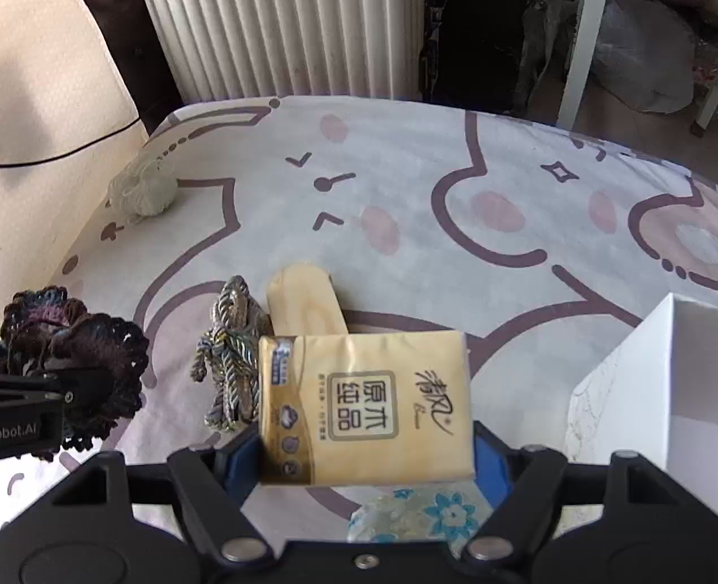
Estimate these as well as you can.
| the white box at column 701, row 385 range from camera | 16.2cm |
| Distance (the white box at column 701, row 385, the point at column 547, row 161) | 25.1cm |
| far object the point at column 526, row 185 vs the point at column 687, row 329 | the point at column 526, row 185 |
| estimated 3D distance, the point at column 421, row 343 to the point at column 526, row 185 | 26.9cm |
